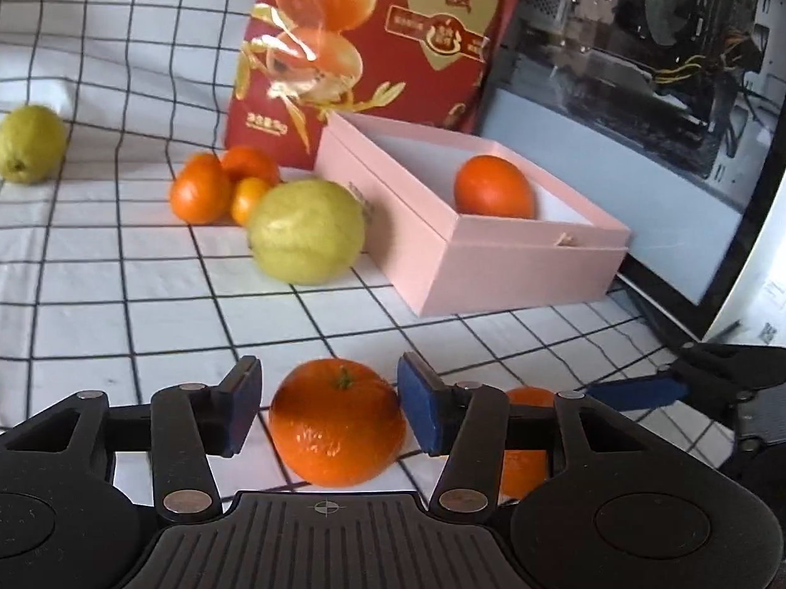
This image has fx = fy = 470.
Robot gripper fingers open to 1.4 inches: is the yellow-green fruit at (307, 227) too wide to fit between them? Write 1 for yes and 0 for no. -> 1
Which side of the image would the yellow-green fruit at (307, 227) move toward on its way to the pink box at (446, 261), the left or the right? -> Right.
